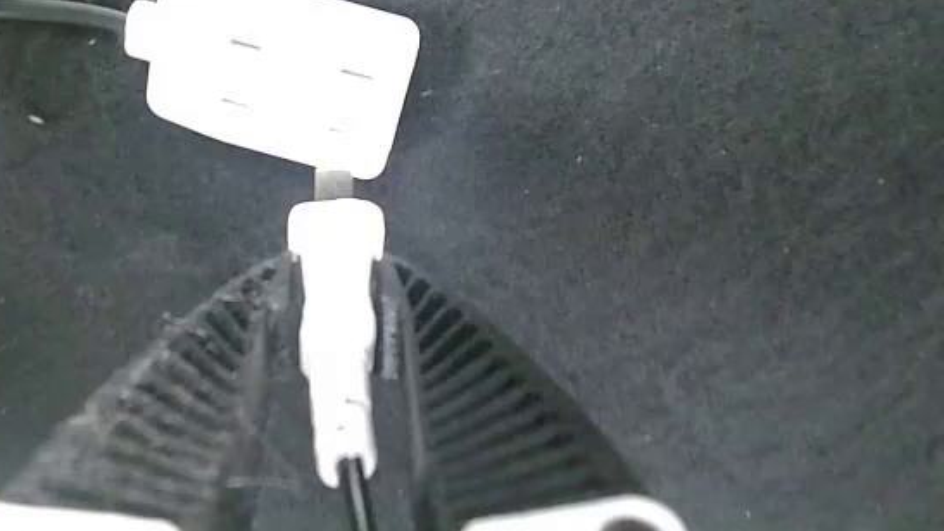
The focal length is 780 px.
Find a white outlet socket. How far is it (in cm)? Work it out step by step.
Pixel: (280, 71)
Edge pixels: (125, 29), (403, 104)
Apparent size = sqrt((403 - 125)^2 + (104 - 29)^2) = 288 px
True size ≈ 5.5 cm
Distance = focal length * true size / apparent size = 780 * 5.5 / 288 = 14.9 cm
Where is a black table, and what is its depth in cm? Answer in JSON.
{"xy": [703, 31], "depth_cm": 15.7}
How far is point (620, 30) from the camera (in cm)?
15.7
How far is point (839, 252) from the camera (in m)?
0.175
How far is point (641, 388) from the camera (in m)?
0.192
